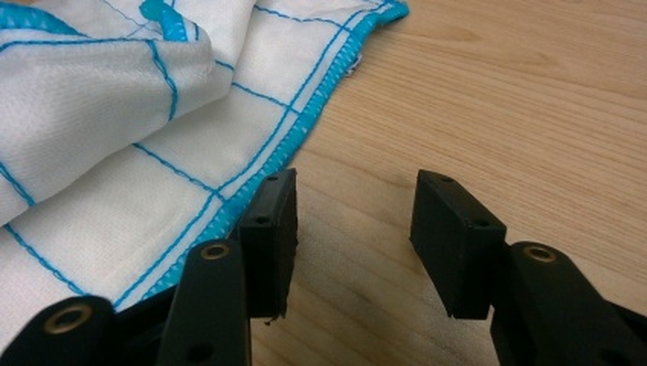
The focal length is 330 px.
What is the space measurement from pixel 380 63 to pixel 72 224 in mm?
137

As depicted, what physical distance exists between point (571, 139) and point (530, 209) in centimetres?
4.1

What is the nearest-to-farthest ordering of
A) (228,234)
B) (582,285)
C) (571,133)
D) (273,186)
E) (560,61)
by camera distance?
(582,285) → (273,186) → (228,234) → (571,133) → (560,61)

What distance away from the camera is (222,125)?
0.435ft

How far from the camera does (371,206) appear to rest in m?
0.12

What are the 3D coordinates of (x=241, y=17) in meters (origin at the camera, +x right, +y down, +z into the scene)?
(-0.037, -0.076, 0.152)

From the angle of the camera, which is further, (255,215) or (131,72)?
(131,72)

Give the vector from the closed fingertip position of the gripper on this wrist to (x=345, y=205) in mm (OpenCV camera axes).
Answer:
(-1, 1, 5)

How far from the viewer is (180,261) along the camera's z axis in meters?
0.11

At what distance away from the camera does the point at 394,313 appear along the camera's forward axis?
10.0cm

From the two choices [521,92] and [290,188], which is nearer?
[290,188]

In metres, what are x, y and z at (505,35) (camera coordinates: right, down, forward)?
(0.091, -0.073, 0.164)

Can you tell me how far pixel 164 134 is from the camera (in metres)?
0.13

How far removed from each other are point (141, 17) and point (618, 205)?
8.60 inches

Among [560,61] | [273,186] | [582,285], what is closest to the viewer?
[582,285]

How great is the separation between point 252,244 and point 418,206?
4.7 cm

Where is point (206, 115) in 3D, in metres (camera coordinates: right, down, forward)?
(-0.047, -0.028, 0.135)

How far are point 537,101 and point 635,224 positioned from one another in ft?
0.20

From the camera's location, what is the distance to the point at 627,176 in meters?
0.12

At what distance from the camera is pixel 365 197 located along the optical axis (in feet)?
0.39

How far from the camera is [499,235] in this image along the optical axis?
0.214ft

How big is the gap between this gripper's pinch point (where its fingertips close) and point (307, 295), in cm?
3.3

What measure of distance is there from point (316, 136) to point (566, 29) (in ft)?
0.47

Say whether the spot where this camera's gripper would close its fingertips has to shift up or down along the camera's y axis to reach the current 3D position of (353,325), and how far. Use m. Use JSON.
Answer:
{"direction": "down", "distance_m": 0.036}

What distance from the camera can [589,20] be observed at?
0.559 ft

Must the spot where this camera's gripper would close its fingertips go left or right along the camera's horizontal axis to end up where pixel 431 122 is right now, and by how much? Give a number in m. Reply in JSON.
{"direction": "right", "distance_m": 0.036}
